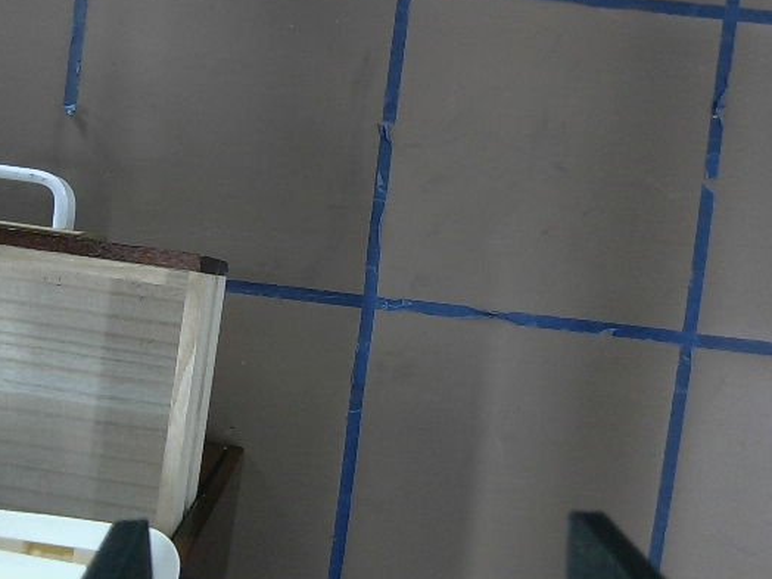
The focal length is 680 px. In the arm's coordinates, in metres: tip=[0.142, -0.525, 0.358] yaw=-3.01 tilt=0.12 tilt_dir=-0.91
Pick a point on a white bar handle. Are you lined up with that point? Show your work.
White bar handle: pixel (62, 217)
Going straight down, the gripper lands at: (351, 366)
Error right in the picture ≈ -0.156 m
Error up in the picture ≈ 0.099 m
Picture right, in the arm's axes = (cos(yaw), sin(yaw)) = (cos(-3.01), sin(-3.01)) = (-0.991, -0.131)
Picture up, in the arm's axes = (-sin(yaw), cos(yaw)) = (0.131, -0.991)
Move = error right * picture right + error up * picture up = -0.156 * (-0.991, -0.131) + 0.099 * (0.131, -0.991) = (0.168, -0.078) m
Target = tip + move = (0.142, -0.525) + (0.168, -0.078) = (0.310, -0.603) m
Length of the move = sqrt(0.168^2 + (-0.078)^2) = 0.185 m
Lined up (within 0.02 m)? 0.185 >= 0.02, so no
